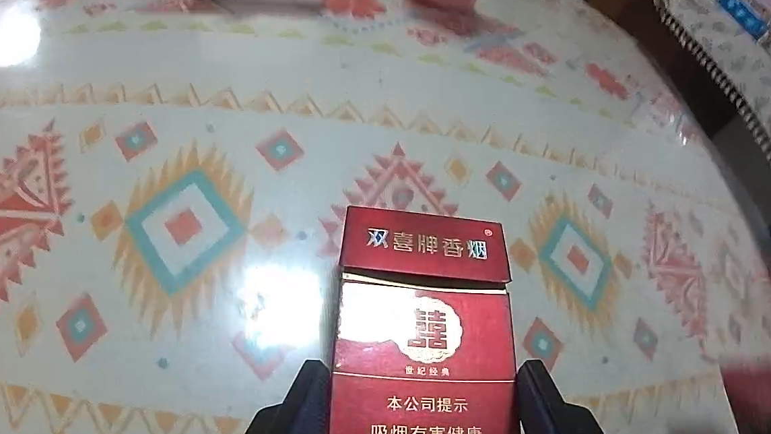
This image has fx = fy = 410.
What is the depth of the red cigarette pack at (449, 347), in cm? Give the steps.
True span ≈ 5.3 cm
Edges: (335, 347), (513, 347)
Span in the image = 513 - 335 = 178 px
Depth = focal length · true span / span in the image = 410 · 5.3 / 178 = 12.2 cm
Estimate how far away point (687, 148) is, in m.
0.352
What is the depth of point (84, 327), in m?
0.109
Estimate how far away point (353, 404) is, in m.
0.105
